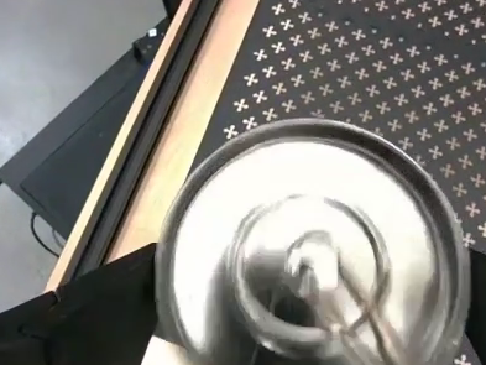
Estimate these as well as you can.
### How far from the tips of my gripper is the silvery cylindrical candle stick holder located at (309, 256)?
0.4 inches

